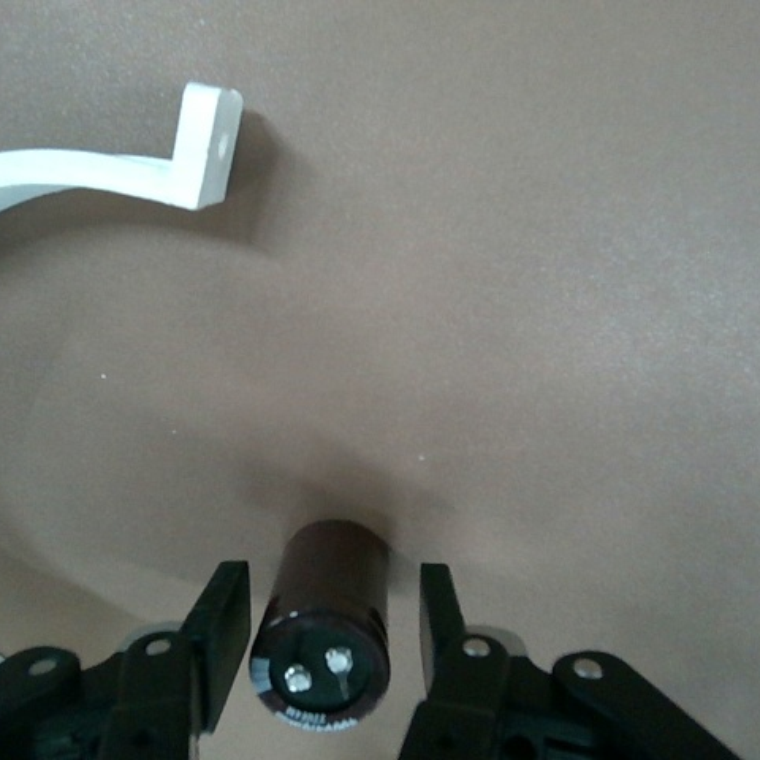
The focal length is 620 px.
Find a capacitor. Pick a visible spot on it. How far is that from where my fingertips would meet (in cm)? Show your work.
Where the fingertips would meet: pixel (332, 618), depth: about 16.4 cm
Capacitor: pixel (319, 656), depth: about 12.6 cm
Forward = object depth - fingertip depth = 12.6 - 16.4 = -3.8 cm
Right of the fingertips: about 0.0 cm
Down from the fingertips: about -0.7 cm
Total distance = sqrt(forward^2 + right^2 + down^2) = sqrt((-3.8)^2 + 0.0^2 + (-0.7)^2) = 3.9 cm
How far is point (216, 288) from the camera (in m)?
0.153
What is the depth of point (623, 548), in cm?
16.5
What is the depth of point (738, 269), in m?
0.149
